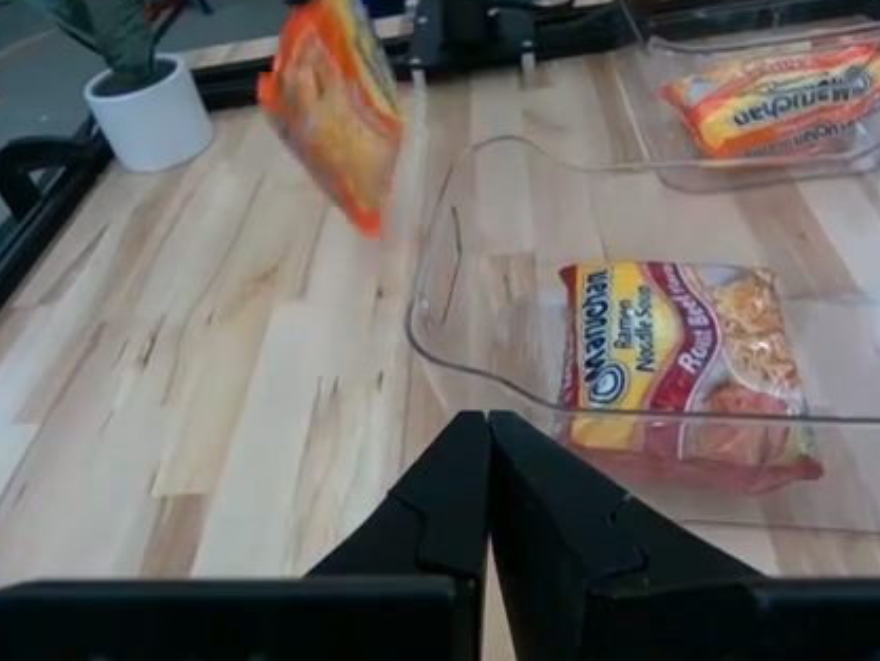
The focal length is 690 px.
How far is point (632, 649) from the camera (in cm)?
5.1
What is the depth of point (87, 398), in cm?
45.0
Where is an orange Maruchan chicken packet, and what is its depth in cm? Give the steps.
Position in the image: (777, 104)
Edge pixels: (784, 56), (798, 152)
Apparent span = √((798 − 784)² + (152 − 56)²) = 97 px
True span ≈ 6.4 cm
Depth = focal length × true span / apparent span = 690 × 6.4 / 97 = 45.5 cm
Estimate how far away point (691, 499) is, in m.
0.320
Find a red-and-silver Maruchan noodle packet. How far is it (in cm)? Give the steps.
Position in the image: (678, 341)
Edge pixels: (563, 379), (798, 376)
Apparent span = √((798 − 563)² + (379 − 376)²) = 235 px
True span ≈ 10.5 cm
Depth = focal length × true span / apparent span = 690 × 10.5 / 235 = 30.8 cm
